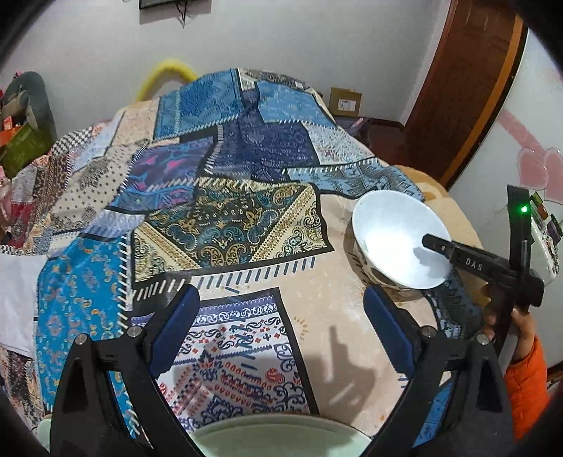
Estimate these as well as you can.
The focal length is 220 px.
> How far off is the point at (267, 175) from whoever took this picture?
Estimated at 0.353m.
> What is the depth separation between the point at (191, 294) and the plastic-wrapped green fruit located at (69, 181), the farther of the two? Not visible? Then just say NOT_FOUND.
NOT_FOUND
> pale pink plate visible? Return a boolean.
False
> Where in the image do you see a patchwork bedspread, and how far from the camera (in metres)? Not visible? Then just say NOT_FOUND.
(218, 218), 0.238m
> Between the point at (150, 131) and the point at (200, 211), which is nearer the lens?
Looks like the point at (200, 211).
